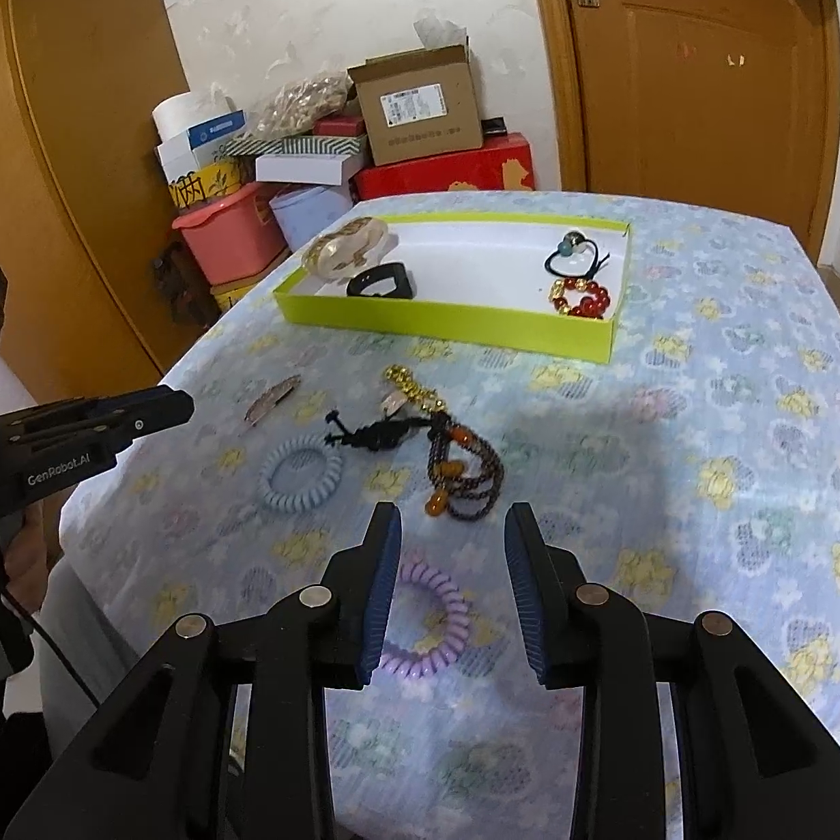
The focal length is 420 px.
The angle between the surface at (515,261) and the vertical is 89°.
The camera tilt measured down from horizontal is 46°.
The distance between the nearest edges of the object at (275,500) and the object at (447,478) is 51 millimeters.
